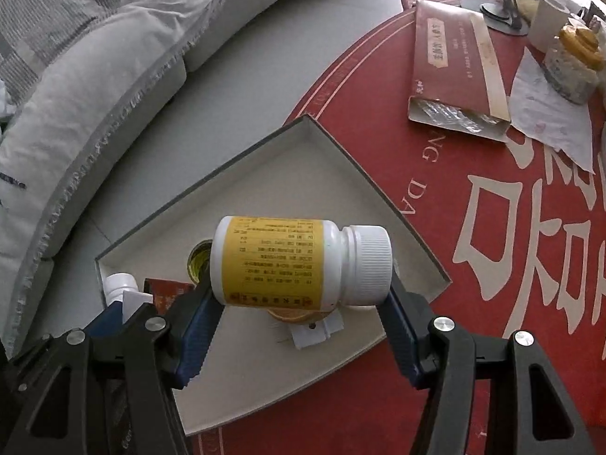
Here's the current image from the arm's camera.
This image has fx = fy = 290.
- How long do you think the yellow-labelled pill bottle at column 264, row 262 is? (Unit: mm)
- 61 mm.
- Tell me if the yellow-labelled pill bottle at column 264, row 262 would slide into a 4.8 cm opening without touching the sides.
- Yes.
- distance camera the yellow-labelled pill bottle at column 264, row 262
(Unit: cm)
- 9.1 cm.
